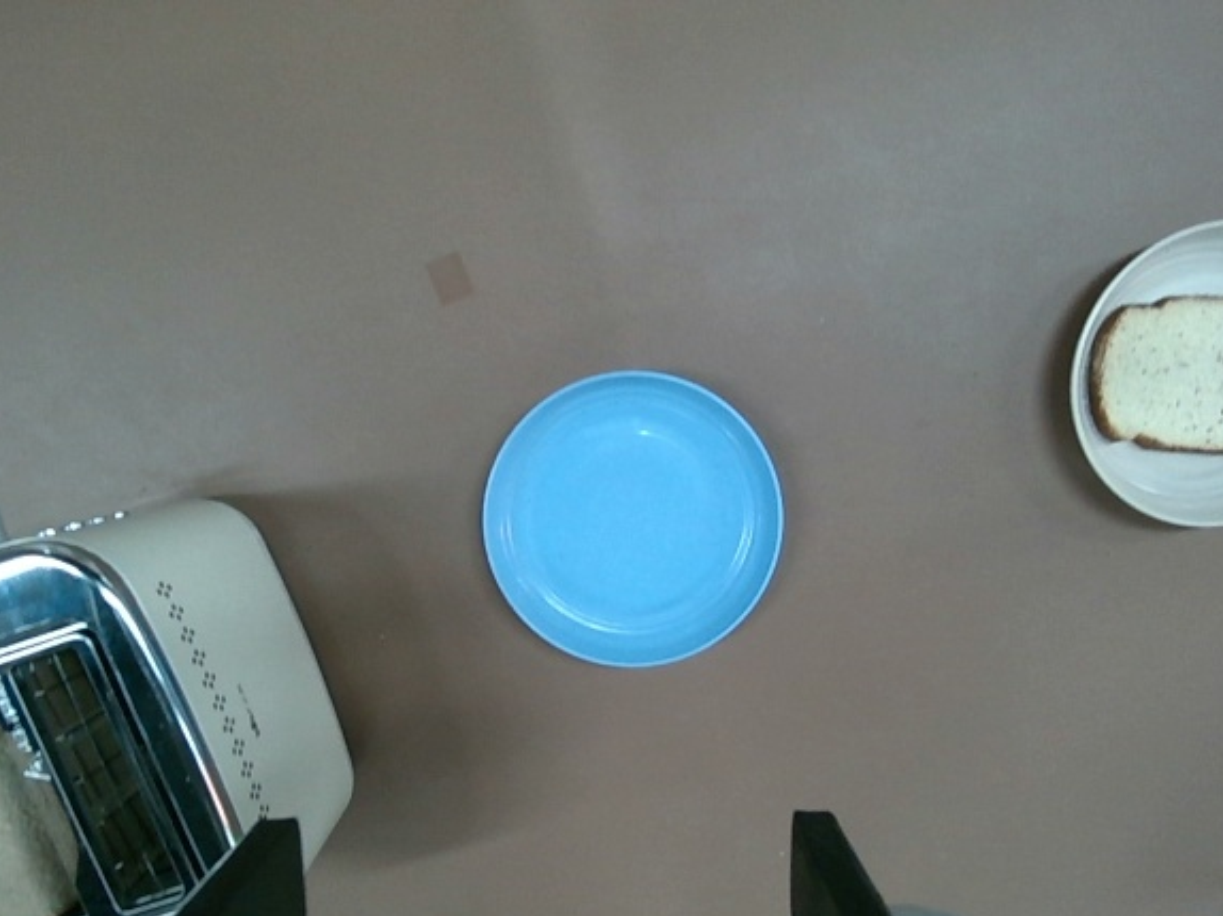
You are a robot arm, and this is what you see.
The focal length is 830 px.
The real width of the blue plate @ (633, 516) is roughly 20 cm.
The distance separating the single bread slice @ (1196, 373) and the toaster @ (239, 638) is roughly 63 cm.
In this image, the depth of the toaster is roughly 47 cm.
